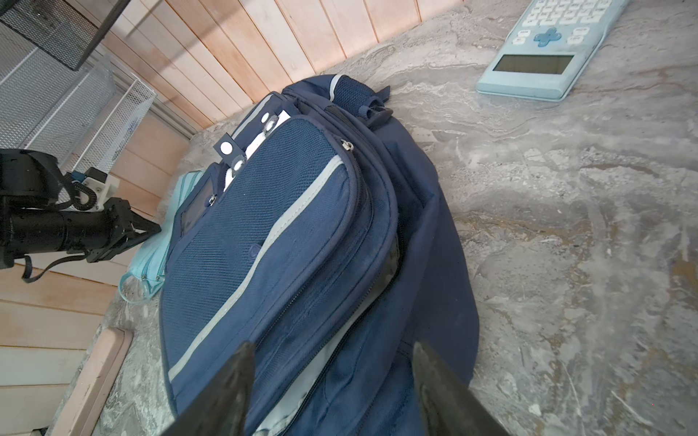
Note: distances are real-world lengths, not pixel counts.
From the point at (x=505, y=372) to the point at (x=285, y=32) it is 22.8 inches.
Checking the point at (x=245, y=369) against the point at (x=216, y=84), the one with less depth is the point at (x=245, y=369).
The vector from the point at (x=317, y=223) to the point at (x=501, y=233) has a length of 6.3 inches.
In this photo, of the point at (x=317, y=223) and the point at (x=501, y=233), the one closer to the camera is the point at (x=317, y=223).
Relative to the camera, the point at (x=209, y=93) sits at a depth of 25.6 inches.
